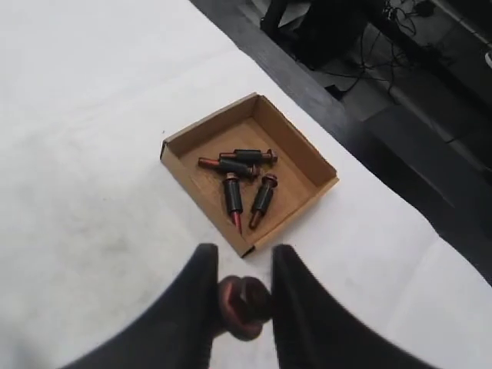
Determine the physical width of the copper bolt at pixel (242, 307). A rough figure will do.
15 millimeters
